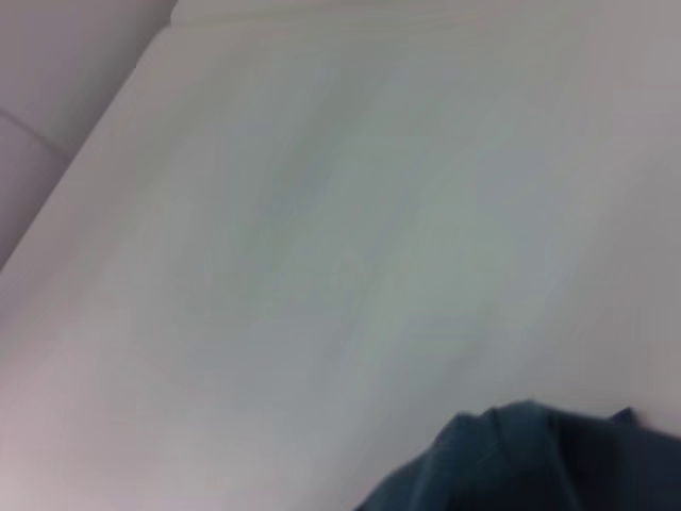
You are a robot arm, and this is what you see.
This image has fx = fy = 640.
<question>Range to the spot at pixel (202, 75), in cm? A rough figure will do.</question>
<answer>Around 69 centimetres</answer>
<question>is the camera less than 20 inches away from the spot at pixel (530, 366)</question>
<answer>Yes</answer>
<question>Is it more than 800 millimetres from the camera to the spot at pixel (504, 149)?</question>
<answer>No</answer>
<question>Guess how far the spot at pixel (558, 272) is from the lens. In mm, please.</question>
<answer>Around 333 millimetres</answer>
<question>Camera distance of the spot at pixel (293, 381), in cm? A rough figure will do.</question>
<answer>Around 40 centimetres</answer>
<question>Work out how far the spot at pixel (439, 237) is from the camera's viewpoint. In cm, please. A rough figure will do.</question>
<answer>Around 39 centimetres</answer>
